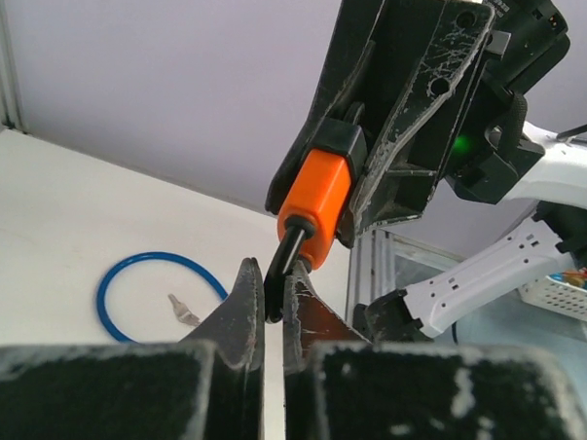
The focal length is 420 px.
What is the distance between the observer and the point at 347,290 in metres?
0.757

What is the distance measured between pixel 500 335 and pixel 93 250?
73.5cm

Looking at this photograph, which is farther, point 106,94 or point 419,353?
point 106,94

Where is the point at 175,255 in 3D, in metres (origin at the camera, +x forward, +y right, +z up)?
(0.693, -0.197, -0.059)

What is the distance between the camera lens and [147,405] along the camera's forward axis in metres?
0.031

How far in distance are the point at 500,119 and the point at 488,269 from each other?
265 millimetres

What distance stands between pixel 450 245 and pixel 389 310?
0.389 metres

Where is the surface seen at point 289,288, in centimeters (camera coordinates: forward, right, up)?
(11.1, -0.1, -1.8)

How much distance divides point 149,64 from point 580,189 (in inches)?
26.02

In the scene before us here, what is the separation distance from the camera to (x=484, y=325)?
0.788 metres

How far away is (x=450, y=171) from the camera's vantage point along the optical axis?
0.309 m

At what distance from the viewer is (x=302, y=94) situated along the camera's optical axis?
722mm

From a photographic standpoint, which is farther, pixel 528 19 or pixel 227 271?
pixel 227 271

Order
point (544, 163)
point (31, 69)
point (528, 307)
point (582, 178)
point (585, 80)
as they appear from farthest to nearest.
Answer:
point (528, 307), point (31, 69), point (585, 80), point (582, 178), point (544, 163)

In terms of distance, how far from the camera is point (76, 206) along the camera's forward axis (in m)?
0.709

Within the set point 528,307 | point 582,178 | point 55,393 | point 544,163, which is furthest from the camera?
point 528,307

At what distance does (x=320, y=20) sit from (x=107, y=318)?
0.542 m

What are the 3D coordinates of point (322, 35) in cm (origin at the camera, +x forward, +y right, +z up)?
(65.1, 4.5, 28.8)

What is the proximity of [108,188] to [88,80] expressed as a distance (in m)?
0.203

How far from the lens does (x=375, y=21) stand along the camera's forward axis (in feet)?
0.624

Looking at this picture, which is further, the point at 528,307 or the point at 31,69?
the point at 528,307

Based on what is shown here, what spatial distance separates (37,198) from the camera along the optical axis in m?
0.698

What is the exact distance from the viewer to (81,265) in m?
0.635
